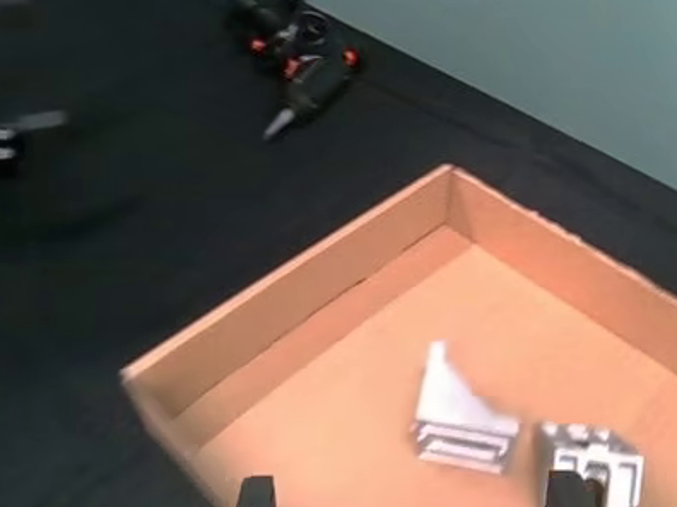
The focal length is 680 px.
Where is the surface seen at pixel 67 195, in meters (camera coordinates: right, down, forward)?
(-0.164, -0.035, 0.412)

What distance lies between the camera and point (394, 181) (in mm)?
420

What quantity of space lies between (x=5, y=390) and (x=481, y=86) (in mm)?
697

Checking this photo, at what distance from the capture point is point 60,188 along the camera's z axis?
1.366ft

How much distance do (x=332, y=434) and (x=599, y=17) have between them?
57.4 cm

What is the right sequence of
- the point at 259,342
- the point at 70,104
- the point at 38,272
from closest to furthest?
the point at 259,342 < the point at 38,272 < the point at 70,104

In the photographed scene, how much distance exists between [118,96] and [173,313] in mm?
215

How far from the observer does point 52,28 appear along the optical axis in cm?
56.3

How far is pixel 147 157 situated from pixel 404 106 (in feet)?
0.59

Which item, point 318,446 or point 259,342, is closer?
point 318,446

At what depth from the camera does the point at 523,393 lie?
0.31 m

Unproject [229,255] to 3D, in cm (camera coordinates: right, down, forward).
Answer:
(-6.0, 0.1, 37.7)

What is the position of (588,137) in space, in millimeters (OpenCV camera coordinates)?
(289, -134, 768)

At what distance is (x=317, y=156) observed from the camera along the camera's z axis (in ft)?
1.44

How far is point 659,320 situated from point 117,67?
419mm

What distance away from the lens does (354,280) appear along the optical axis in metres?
0.35

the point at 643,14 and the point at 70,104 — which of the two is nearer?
the point at 70,104

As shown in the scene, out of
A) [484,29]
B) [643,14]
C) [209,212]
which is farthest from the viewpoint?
[484,29]

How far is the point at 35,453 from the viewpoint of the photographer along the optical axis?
292 millimetres

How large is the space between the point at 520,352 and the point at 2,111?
0.39 m

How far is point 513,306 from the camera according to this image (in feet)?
1.13

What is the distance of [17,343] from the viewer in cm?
33.3

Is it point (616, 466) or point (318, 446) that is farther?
point (318, 446)
